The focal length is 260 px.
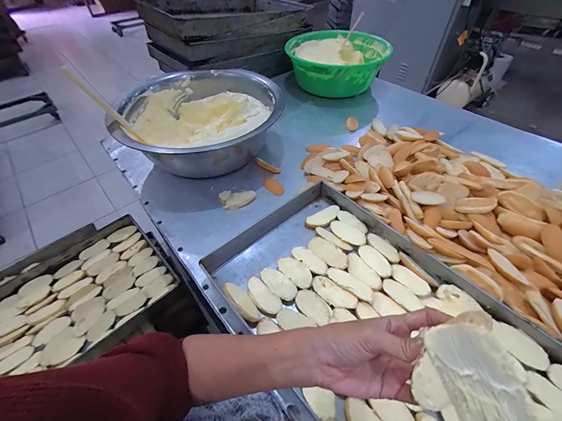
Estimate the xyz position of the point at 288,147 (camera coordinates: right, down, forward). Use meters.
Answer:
(0.024, -0.204, 0.836)

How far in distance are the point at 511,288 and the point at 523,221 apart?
0.181m

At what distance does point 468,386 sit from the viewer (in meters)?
0.195

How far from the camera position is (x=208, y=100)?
867 millimetres

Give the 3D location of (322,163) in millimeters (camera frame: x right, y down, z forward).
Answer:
(121, -139, 759)

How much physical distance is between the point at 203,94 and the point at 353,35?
0.718m

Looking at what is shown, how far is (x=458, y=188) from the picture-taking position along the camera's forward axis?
24.74 inches

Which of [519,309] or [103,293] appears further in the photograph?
[103,293]

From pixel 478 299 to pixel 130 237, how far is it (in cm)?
97.6

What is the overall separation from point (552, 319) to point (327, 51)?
3.460 ft

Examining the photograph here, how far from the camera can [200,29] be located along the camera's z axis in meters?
0.860

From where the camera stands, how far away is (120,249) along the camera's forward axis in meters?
0.865

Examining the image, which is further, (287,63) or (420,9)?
(420,9)

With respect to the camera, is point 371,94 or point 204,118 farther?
point 371,94

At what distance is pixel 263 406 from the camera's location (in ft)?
1.373

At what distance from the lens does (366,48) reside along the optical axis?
3.627 ft

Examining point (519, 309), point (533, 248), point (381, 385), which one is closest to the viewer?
point (381, 385)

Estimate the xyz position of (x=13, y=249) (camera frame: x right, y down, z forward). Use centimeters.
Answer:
(-144.2, 20.9, 139.6)

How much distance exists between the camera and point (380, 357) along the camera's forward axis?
263mm

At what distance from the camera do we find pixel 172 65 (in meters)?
1.020

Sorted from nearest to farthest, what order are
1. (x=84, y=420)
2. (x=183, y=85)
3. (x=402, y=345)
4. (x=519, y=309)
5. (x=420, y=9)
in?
(x=84, y=420), (x=402, y=345), (x=519, y=309), (x=183, y=85), (x=420, y=9)

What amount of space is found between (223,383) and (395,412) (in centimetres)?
27.2

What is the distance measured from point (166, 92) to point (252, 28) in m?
0.418
